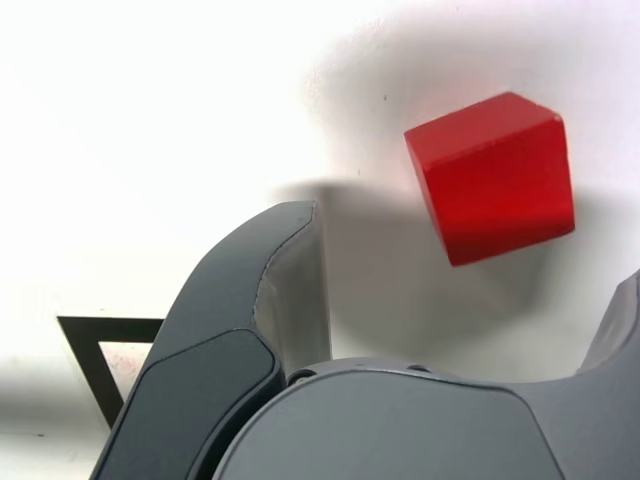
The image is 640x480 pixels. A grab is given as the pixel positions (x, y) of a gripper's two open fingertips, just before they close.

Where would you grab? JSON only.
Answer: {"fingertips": [[354, 182], [598, 104]]}

